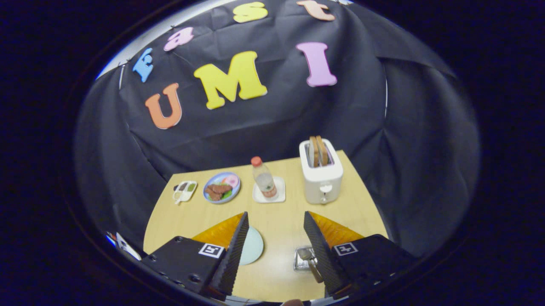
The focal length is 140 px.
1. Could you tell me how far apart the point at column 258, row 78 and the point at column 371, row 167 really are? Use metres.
1.010
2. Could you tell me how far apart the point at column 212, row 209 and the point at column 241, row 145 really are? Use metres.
0.438
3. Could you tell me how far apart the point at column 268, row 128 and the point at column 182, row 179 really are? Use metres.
0.674
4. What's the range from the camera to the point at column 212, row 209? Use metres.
0.510
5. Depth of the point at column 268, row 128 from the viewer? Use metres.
0.723
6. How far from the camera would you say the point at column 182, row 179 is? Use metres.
0.729
